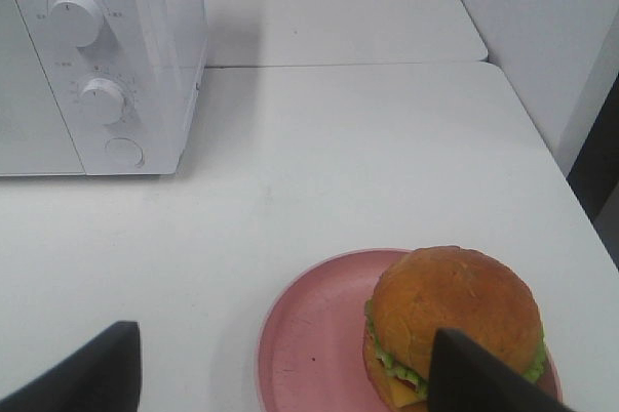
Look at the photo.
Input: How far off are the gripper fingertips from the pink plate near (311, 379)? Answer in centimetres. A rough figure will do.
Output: approximately 24 centimetres
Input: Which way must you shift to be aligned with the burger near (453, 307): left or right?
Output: right
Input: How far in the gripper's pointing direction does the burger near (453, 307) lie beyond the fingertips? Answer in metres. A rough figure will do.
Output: approximately 0.13 metres
